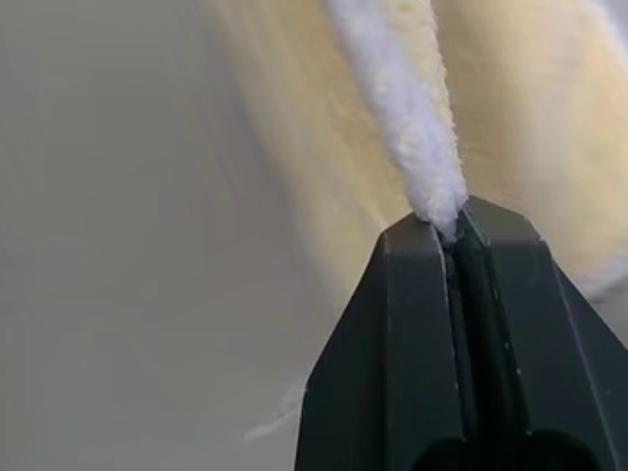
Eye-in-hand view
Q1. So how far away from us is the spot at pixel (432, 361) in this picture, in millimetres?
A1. about 64 millimetres

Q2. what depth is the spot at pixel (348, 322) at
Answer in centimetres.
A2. about 7.2 centimetres

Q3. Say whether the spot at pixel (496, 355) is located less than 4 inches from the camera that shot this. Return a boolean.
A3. true

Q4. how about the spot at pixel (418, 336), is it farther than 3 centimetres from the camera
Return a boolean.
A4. true

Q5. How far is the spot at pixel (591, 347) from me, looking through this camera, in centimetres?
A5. about 6.5 centimetres

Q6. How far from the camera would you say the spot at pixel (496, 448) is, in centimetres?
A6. about 6.3 centimetres

